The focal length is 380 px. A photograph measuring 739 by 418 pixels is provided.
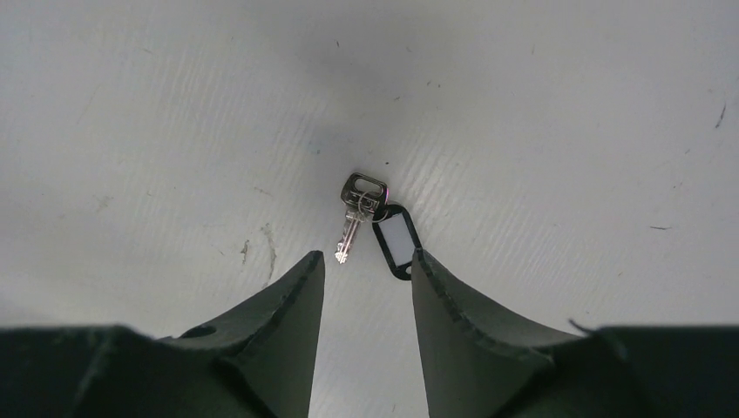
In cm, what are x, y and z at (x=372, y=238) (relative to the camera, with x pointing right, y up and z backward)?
(0.1, -1.5, -21.6)

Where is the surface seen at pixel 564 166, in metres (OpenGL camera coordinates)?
(0.110, 0.026, -0.211)

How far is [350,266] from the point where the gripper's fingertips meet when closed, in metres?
0.072

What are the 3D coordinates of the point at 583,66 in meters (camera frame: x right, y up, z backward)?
(0.113, 0.077, -0.198)

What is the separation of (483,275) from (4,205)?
26.7cm

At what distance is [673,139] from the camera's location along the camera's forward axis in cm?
21.1

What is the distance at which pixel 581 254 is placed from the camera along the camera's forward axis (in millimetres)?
227

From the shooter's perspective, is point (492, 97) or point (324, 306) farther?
point (324, 306)

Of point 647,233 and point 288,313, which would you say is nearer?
point 288,313

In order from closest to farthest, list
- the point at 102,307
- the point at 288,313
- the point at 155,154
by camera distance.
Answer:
1. the point at 288,313
2. the point at 155,154
3. the point at 102,307

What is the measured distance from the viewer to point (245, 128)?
195 millimetres

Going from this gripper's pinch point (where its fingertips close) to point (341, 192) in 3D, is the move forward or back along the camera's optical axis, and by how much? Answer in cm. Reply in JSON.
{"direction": "forward", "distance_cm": 5.7}

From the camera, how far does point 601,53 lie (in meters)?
0.197

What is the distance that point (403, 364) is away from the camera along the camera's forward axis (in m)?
0.239

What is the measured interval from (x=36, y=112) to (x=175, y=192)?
0.249 feet

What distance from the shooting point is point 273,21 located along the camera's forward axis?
183mm

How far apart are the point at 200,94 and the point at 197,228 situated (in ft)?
0.236

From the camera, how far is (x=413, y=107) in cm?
19.8

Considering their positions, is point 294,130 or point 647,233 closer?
point 294,130

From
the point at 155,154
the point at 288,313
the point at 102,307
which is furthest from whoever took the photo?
the point at 102,307

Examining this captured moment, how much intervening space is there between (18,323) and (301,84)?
0.214 metres

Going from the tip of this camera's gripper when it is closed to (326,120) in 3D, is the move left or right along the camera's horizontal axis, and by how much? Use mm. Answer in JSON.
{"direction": "left", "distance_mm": 22}

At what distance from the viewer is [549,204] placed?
0.217 metres

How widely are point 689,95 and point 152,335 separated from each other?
0.337 meters

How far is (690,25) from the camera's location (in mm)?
196

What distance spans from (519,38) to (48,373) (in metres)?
0.218

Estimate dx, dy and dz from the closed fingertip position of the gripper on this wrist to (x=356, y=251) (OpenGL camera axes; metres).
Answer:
(-0.006, -0.005, -0.068)
